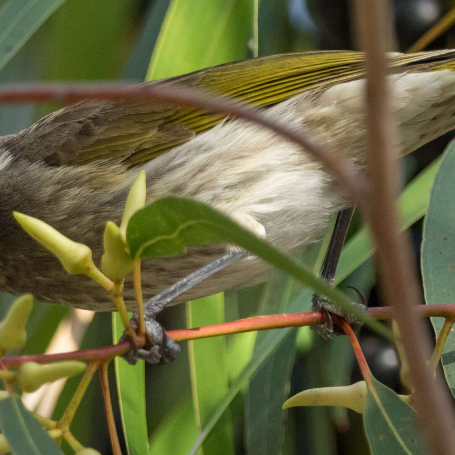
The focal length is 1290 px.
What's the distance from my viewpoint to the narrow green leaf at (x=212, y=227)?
27.3 cm
